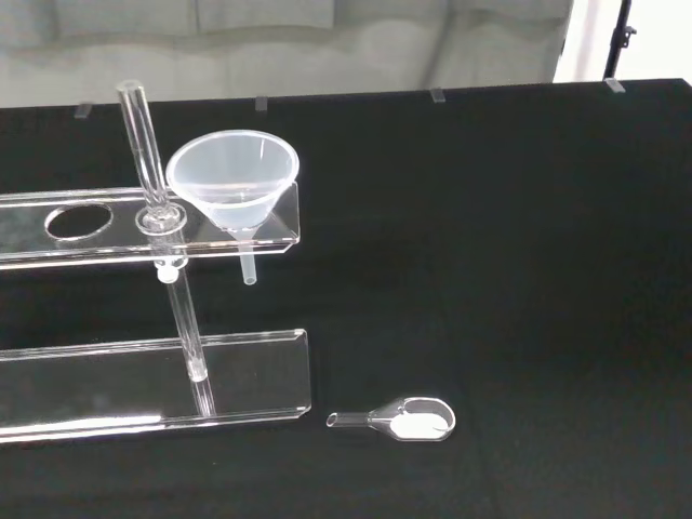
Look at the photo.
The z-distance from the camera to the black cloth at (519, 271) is 71 cm.
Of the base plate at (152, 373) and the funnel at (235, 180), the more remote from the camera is the base plate.
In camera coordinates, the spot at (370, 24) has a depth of 122 cm.
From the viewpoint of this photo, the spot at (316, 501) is 51 cm away.
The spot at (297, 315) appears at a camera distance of 66 cm.
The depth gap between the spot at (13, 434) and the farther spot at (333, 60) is 70 cm.
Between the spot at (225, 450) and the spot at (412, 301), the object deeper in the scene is the spot at (412, 301).
